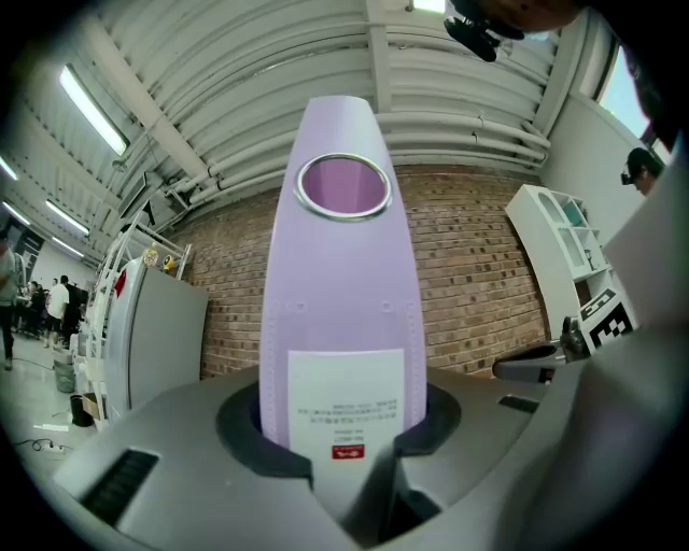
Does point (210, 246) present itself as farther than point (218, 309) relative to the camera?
Yes

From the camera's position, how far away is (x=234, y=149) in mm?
1211

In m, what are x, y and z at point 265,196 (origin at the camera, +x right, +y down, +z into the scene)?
(-0.756, -0.769, 1.398)

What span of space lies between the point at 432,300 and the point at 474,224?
0.677 metres

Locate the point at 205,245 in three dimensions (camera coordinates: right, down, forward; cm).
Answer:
(-137.0, -29.4, 131.3)

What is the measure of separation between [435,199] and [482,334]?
967 millimetres

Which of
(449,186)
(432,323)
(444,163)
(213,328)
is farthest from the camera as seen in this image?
(444,163)

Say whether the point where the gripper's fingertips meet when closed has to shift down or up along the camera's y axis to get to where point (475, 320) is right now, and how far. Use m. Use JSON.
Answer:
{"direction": "down", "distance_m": 0.192}

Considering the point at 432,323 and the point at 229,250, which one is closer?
the point at 432,323

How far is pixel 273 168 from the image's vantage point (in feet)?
3.849

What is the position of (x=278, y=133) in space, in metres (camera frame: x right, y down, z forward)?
(-0.603, -1.317, 1.164)

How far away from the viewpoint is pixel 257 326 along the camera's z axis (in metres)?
0.919

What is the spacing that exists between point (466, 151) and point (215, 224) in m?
2.543

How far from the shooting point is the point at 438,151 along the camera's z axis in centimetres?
106.9

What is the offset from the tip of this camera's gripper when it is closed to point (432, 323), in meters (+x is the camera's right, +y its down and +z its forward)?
(0.457, 0.198, 0.661)

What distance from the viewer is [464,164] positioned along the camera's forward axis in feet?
3.880

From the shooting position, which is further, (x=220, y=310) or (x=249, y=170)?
(x=249, y=170)

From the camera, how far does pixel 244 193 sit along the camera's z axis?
150.9 centimetres

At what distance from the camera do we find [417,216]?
1.027 meters

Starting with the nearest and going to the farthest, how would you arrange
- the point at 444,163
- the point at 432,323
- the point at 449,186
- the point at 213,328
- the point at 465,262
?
the point at 432,323 → the point at 465,262 → the point at 213,328 → the point at 449,186 → the point at 444,163

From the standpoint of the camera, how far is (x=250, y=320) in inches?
37.17

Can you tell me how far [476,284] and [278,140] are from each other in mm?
1672

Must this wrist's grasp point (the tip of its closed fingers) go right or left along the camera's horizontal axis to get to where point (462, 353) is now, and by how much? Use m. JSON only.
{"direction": "right", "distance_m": 0.608}

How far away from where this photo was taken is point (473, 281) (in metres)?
0.806

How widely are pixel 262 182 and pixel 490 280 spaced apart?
7.161 feet

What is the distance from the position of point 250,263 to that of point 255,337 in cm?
54.5

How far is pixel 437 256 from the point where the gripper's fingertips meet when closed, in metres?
0.983
